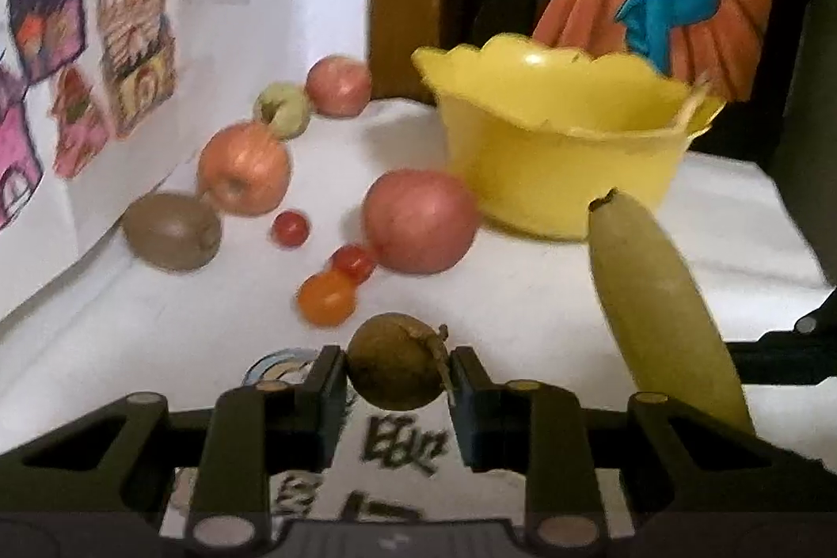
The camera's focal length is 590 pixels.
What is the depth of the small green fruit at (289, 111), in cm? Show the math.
Physical span: about 5.3 cm
Endpoints: (265, 88), (306, 128)
Apparent span = sqrt((306 - 265)^2 + (128 - 88)^2) = 57 px
Depth = focal length * physical span / apparent span = 590 * 5.3 / 57 = 54.9 cm
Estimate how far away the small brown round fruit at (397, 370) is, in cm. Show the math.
Physical span: about 2.7 cm
Endpoints: (397, 313), (397, 411)
Apparent span = 411 - 313 = 98 px
Depth = focal length * physical span / apparent span = 590 * 2.7 / 98 = 16.3 cm
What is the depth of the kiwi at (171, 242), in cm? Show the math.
Physical span: about 5.0 cm
Endpoints: (171, 191), (171, 273)
Apparent span = 273 - 191 = 82 px
Depth = focal length * physical span / apparent span = 590 * 5.0 / 82 = 36.0 cm
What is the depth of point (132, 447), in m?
0.08
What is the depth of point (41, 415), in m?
0.24
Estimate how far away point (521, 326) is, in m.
0.32
